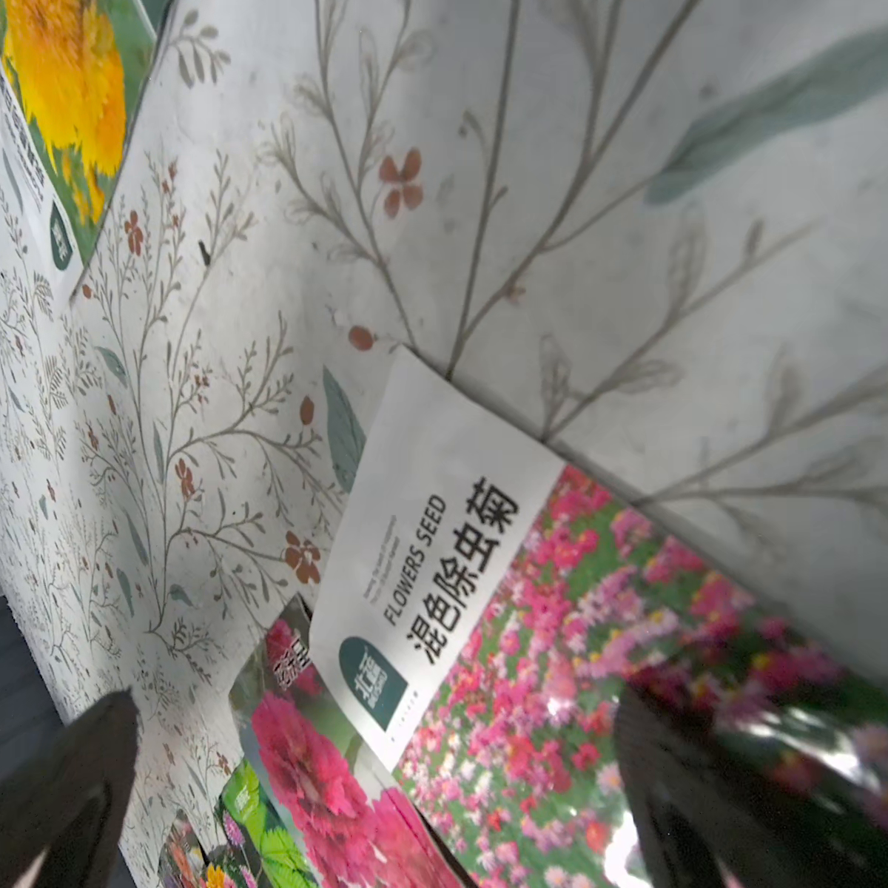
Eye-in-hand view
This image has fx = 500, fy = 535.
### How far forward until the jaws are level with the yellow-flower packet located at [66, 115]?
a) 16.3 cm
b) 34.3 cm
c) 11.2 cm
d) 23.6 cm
a)

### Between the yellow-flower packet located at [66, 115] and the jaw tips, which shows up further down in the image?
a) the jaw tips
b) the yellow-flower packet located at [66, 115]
a)

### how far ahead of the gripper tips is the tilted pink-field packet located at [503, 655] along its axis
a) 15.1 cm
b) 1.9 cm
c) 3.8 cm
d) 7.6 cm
b)

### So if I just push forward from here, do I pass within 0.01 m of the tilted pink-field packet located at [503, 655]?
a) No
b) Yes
a)

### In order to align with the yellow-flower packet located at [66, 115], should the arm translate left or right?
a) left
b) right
a)

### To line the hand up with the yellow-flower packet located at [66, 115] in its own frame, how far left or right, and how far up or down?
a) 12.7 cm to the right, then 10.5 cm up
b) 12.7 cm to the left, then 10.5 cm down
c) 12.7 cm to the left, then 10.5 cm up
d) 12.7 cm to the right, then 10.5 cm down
c)

